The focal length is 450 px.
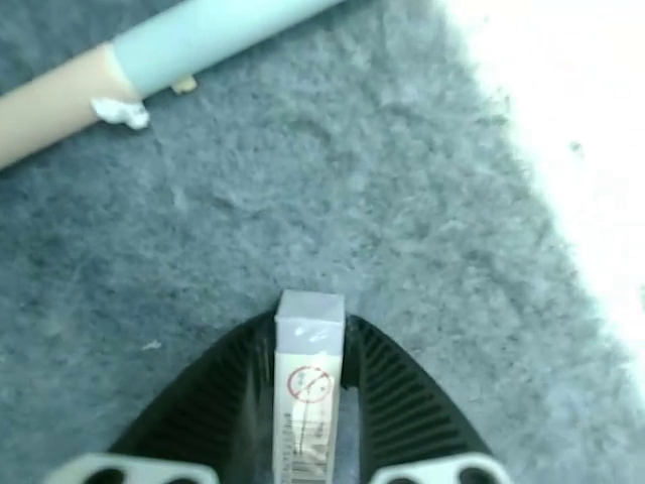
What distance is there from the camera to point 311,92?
0.334 ft

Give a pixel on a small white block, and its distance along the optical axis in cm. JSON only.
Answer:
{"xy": [307, 402], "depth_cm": 10.9}

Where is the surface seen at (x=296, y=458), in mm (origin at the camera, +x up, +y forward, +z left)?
(-55, 115, 9)

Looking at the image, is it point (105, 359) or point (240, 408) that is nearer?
point (240, 408)

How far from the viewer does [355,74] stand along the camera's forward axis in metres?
0.101

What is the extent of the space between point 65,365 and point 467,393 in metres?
0.109

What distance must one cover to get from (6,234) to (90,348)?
3.5 cm

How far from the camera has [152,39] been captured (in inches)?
3.56

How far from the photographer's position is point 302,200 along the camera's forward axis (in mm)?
109

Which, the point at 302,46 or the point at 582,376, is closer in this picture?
the point at 302,46

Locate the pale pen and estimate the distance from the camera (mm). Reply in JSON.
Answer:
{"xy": [203, 30], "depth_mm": 90}

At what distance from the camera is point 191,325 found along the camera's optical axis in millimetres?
119

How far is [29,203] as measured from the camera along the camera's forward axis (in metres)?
0.109

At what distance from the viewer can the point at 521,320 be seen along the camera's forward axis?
11.9 centimetres

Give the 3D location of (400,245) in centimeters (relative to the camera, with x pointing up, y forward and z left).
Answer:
(-0.1, 11.3, -1.7)

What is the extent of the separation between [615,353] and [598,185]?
4.7cm

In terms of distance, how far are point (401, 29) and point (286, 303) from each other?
66 millimetres

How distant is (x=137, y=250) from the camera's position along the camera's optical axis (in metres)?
0.113
